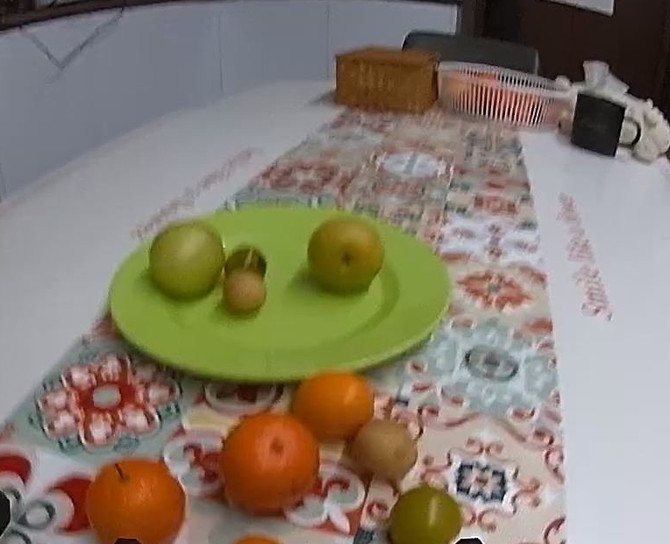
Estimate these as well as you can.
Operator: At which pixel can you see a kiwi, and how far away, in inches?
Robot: (x=384, y=449), 8.5 inches
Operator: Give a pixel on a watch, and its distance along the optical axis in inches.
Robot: I can't see the watch here.
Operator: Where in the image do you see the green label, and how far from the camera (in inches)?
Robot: The camera can't see the green label from here.
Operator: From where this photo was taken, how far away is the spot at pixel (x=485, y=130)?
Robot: ~33.1 inches
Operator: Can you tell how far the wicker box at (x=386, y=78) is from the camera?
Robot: ~34.9 inches
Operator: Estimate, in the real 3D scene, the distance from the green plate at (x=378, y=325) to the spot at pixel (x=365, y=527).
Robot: ~5.2 inches
